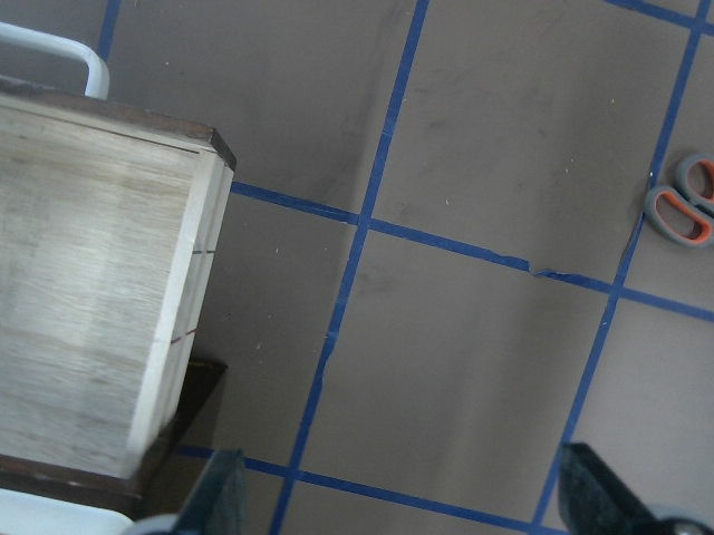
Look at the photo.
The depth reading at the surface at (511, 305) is 47 cm.
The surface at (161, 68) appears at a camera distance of 43 cm.
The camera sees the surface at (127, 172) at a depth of 33 cm.
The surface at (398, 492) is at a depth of 48 cm.
